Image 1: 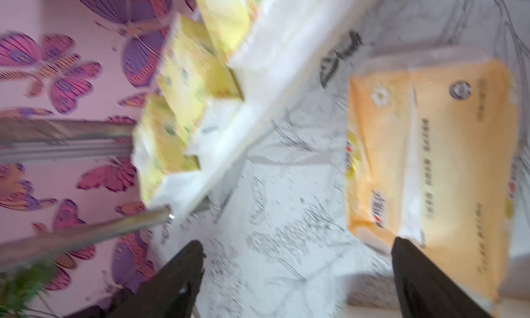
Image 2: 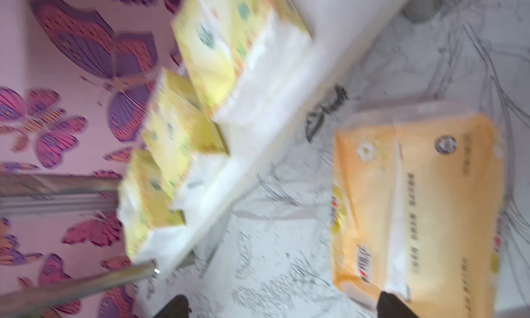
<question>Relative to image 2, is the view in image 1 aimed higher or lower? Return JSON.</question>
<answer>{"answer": "lower"}</answer>
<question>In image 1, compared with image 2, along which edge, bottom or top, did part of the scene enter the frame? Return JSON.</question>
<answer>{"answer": "bottom"}</answer>
